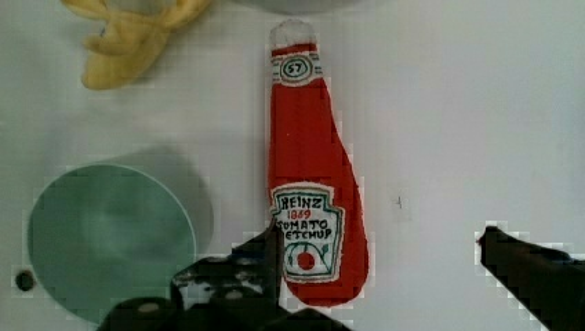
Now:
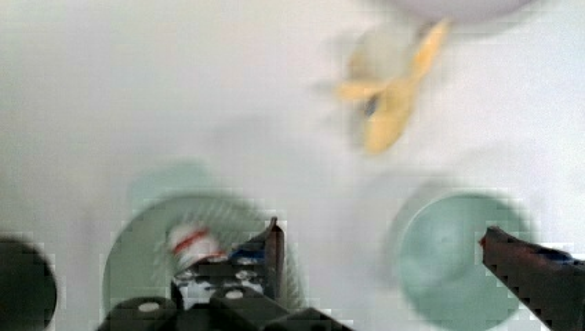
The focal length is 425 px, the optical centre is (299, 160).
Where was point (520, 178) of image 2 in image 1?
out of view
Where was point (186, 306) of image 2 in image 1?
on the gripper
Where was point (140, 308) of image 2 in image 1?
on the gripper
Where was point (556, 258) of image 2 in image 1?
on the gripper
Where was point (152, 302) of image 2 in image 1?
on the gripper
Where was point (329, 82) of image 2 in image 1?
out of view
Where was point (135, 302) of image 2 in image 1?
on the gripper
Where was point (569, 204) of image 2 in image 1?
out of view
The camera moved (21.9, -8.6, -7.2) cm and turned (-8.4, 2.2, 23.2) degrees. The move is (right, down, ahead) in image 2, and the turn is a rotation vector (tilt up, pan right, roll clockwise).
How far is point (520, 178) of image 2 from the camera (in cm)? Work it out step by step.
In image 1: out of view, so can't triangulate
Depth by eye ≈ 44.1 cm
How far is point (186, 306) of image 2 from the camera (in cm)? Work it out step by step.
In image 1: it moves with the camera, so can't triangulate
Depth by eye ≈ 9.9 cm
